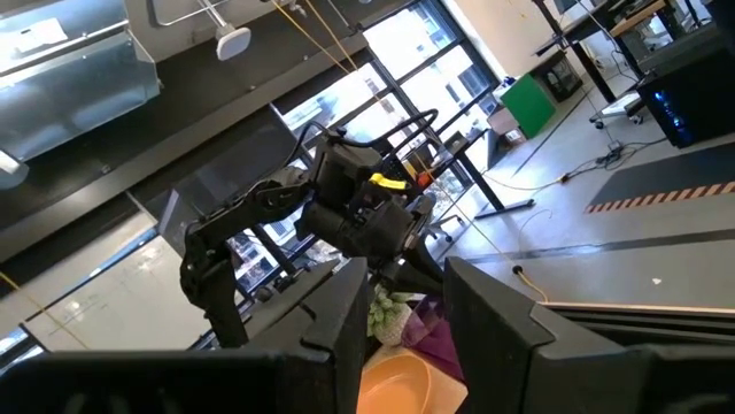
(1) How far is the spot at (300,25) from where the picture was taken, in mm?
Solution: It's about 4074 mm away.
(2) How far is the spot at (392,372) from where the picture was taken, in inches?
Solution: Estimated at 26.7 in.
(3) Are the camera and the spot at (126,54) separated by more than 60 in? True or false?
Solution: True
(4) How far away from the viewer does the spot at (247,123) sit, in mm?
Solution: 3700 mm.
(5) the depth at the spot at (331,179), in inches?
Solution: 17.2 in, roughly.
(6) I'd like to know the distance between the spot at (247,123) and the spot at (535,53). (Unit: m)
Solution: Just about 3.500 m.
